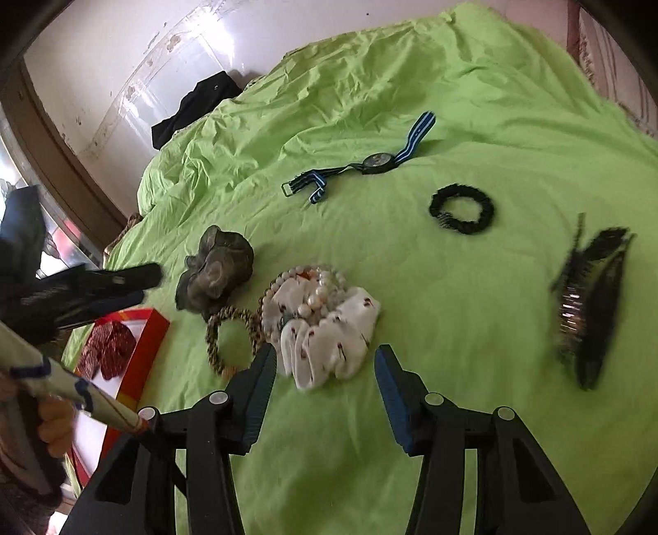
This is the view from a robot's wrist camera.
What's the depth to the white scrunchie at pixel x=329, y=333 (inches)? It's 5.7in away.
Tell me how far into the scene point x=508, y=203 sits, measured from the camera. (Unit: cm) 15.9cm, roughly.
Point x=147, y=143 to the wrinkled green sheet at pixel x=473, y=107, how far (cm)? My estimate is 111.8cm.
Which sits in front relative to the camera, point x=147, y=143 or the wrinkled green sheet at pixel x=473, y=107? The wrinkled green sheet at pixel x=473, y=107 is the nearer one.
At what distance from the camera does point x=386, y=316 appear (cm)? Point x=386, y=316 sits about 15.9cm away.
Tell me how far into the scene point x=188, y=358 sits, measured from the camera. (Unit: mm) Around 210mm.
